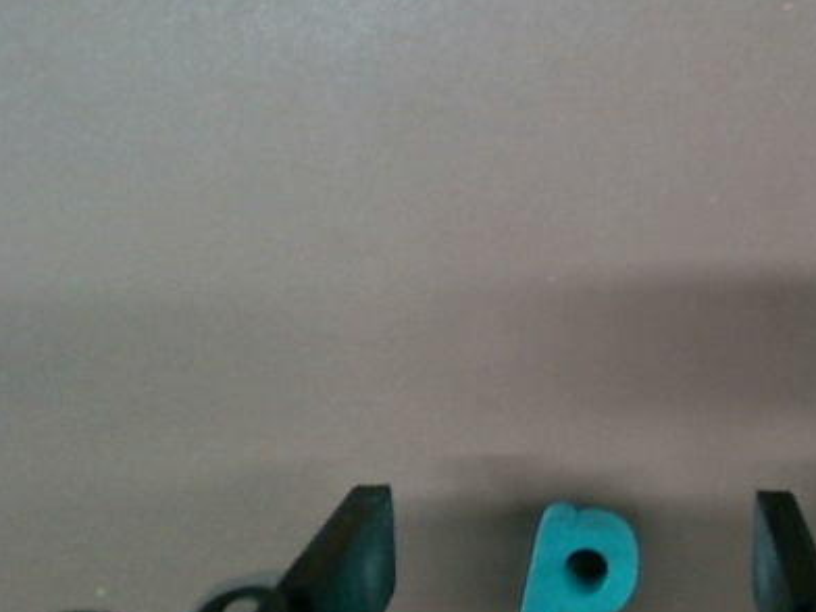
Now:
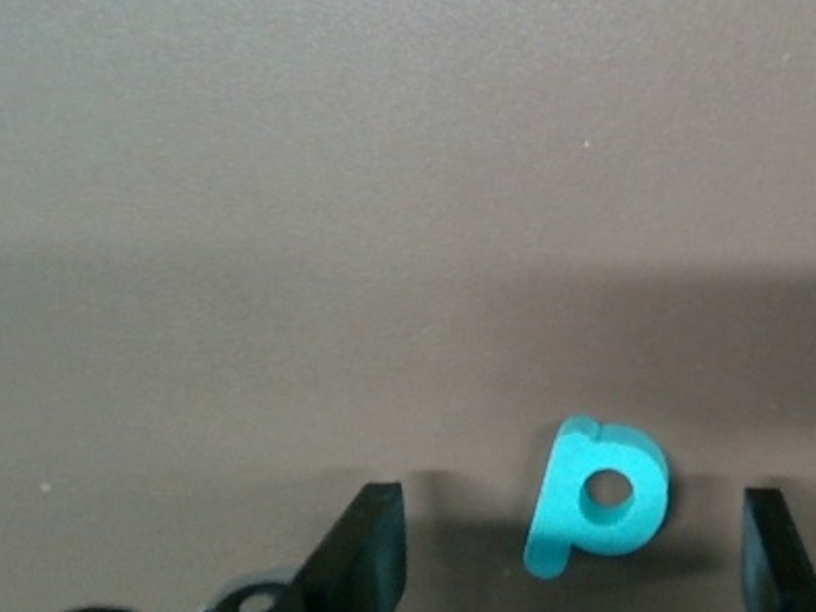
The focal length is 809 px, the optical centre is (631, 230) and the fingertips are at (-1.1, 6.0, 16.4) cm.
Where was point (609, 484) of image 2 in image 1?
[587, 561]
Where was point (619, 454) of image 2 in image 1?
[594, 535]
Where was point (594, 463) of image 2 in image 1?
[574, 544]
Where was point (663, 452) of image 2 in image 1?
[632, 523]
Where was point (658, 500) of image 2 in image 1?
[630, 571]
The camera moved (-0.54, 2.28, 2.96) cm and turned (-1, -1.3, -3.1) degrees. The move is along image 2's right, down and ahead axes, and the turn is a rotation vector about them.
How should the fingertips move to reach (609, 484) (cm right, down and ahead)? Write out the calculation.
Same point in image 1: (587, 561)
Lens distortion: small
Without the rotation = (587, 561) rotated by (1, 1.3, 3.1) degrees = (588, 542)
Shift in y = 542 - 484 = 58 px
Pixels from centre = 542 - 230 = 312 px
Depth = (focal length * move down - pixels from centre * move ahead) / shift = (809 * 2.28 - 312 * 2.96) / 58 = (1844.52 - 923.52) / 58 = 921 / 58 = 15.9 cm
Right of the camera = (x - centre x) * depth / focal length = (609 - 631) * 15.9 / 809 = -0.4 cm
Down from the camera = (y - centre y) * depth / focal length = (484 - 230) * 15.9 / 809 = 5.0 cm
Offset = (right, down, depth) - fingertips = (-0.4, 5.0, 15.9) - (-1.1, 6.0, 16.4) = (0.7, -1.0, -0.5) cm
Between the fingers? maybe
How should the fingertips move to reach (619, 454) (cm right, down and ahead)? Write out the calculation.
Same point in image 1: (594, 535)
Lens distortion: small
Without the rotation = (594, 535) rotated by (1, 1.3, 3.1) degrees = (597, 517)
Shift in y = 517 - 454 = 63 px
Pixels from centre = 517 - 230 = 287 px
Depth = (focal length * move down - pixels from centre * move ahead) / shift = (809 * 2.28 - 287 * 2.96) / 63 = (1844.52 - 849.52) / 63 = 995 / 63 = 15.8 cm
Right of the camera = (x - centre x) * depth / focal length = (619 - 631) * 15.8 / 809 = -0.2 cm
Down from the camera = (y - centre y) * depth / focal length = (454 - 230) * 15.8 / 809 = 4.4 cm
Offset = (right, down, depth) - fingertips = (-0.2, 4.4, 15.8) - (-1.1, 6.0, 16.4) = (0.9, -1.6, -0.6) cm
Between the fingers? maybe
